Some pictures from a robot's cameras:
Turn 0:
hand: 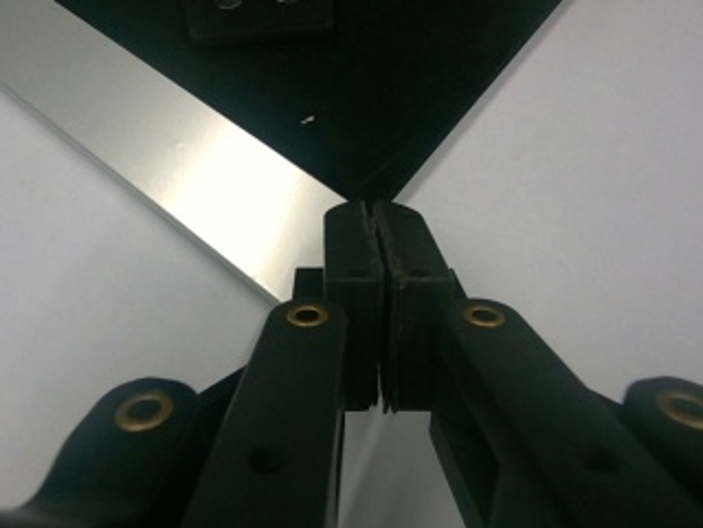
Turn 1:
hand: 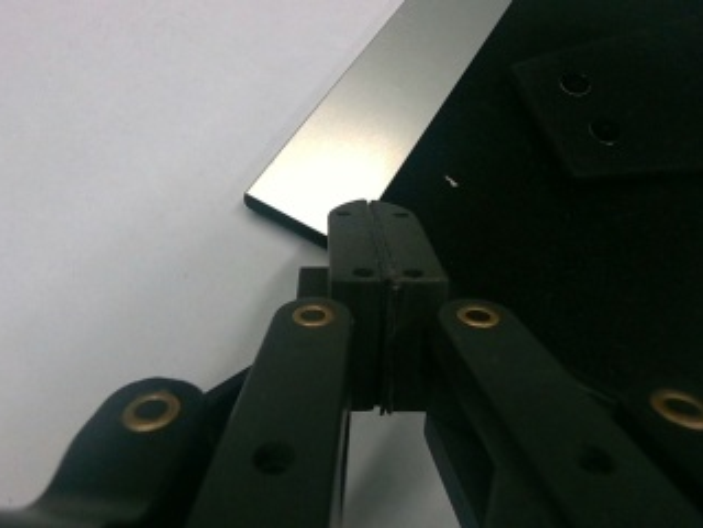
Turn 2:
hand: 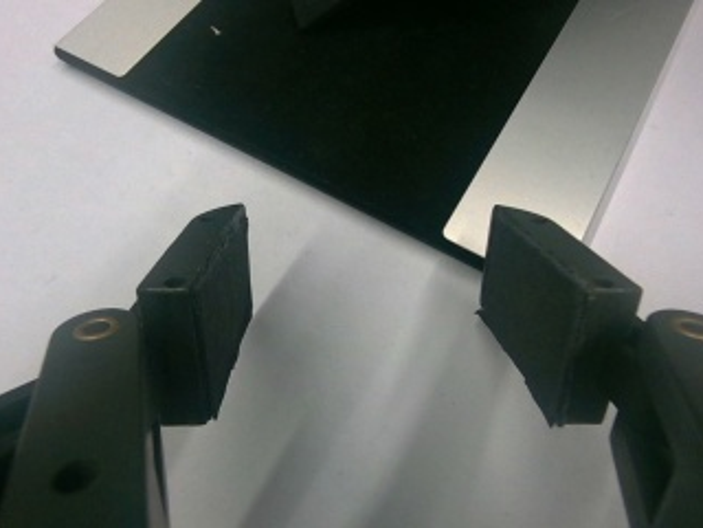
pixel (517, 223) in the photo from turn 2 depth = 89 mm.
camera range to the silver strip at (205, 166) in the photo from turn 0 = 122 mm.
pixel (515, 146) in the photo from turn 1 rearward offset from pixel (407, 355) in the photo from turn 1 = 36 mm.
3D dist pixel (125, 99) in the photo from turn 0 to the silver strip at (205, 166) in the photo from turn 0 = 32 mm.
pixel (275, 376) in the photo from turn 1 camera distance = 61 mm.
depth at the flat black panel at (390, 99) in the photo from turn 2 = 136 mm.
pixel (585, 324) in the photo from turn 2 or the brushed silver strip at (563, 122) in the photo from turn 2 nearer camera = Pixel (585, 324) in the photo from turn 2.
